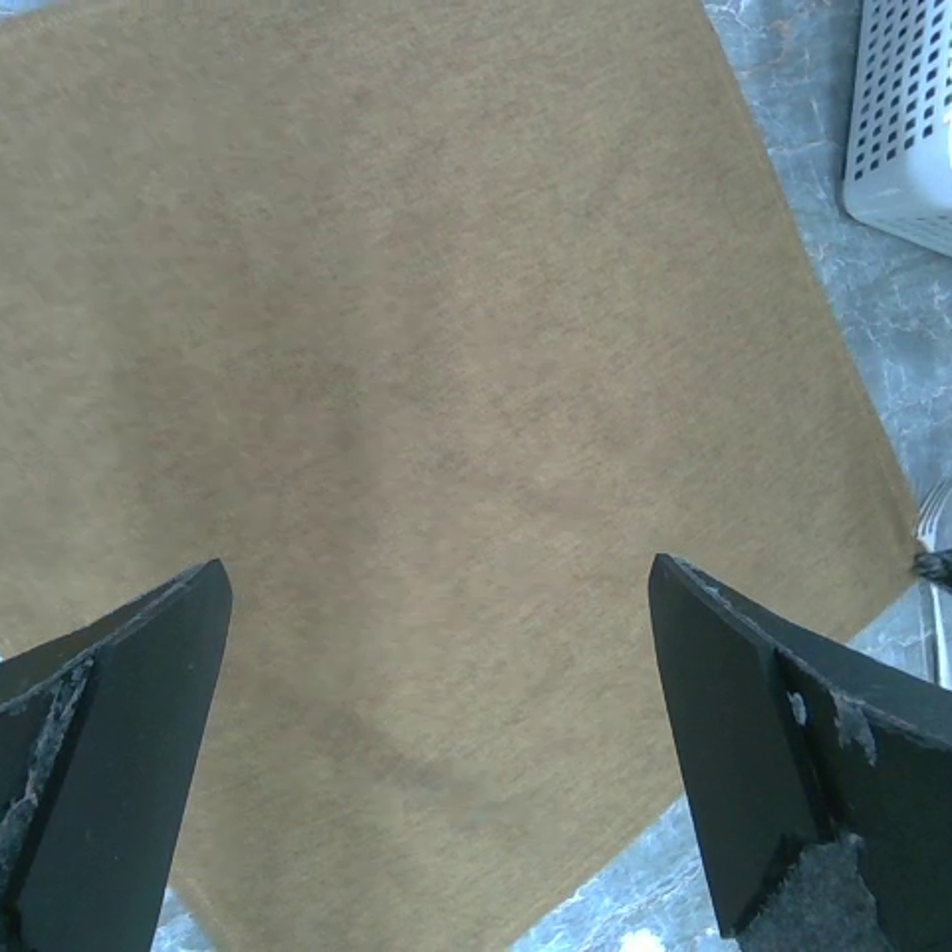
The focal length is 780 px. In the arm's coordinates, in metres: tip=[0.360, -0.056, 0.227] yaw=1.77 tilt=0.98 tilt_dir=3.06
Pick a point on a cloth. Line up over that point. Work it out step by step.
Cloth: pixel (352, 298)
Where the gripper would land: (265, 542)
Offset right in the picture ≈ 0.038 m
Offset up in the picture ≈ 0.114 m
Picture right, in the arm's axes = (cos(yaw), sin(yaw)) = (cos(1.77), sin(1.77)) = (-0.198, 0.980)
Picture up, in the arm's axes = (-sin(yaw), cos(yaw)) = (-0.980, -0.198)
Move = offset right × picture right + offset up × picture up = 0.038 × (-0.198, 0.980) + 0.114 × (-0.980, -0.198) = (-0.119, 0.015) m
Target = tip + move = (0.360, -0.056) + (-0.119, 0.015) = (0.241, -0.041) m
Distance to move = √((-0.119)² + 0.015²) = 0.120 m
Lined up already (within 0.02 m)? 0.120 ≥ 0.02, so no
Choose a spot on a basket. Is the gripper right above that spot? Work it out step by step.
Basket: pixel (917, 187)
Where the gripper would land: (265, 542)
Offset right in the picture ≈ 0.334 m
Offset up in the picture ≈ 0.186 m
Picture right, in the arm's axes = (cos(yaw), sin(yaw)) = (cos(1.77), sin(1.77)) = (-0.198, 0.980)
Picture up, in the arm's axes = (-sin(yaw), cos(yaw)) = (-0.980, -0.198)
Move = offset right × picture right + offset up × picture up = 0.334 × (-0.198, 0.980) + 0.186 × (-0.980, -0.198) = (-0.248, 0.290) m
Target = tip + move = (0.360, -0.056) + (-0.248, 0.290) = (0.112, 0.234) m
Distance to move = √((-0.248)² + 0.290²) = 0.382 m
Lined up (within 0.02 m)? 0.382 ≥ 0.02, so no
